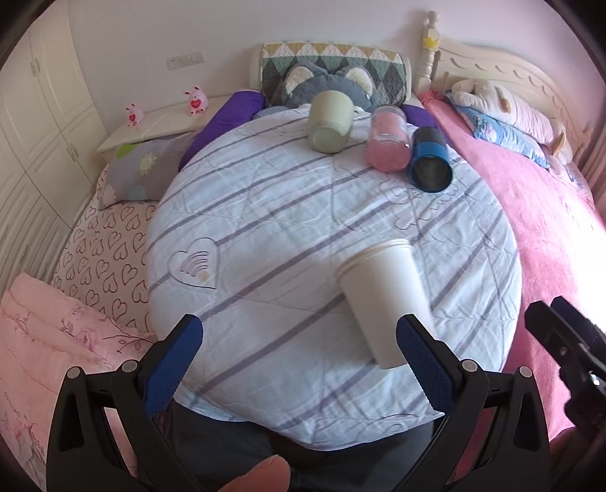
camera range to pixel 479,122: 26.5 in
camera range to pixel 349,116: 12.9 in
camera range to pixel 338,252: 9.7 in
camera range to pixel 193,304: 8.4 in
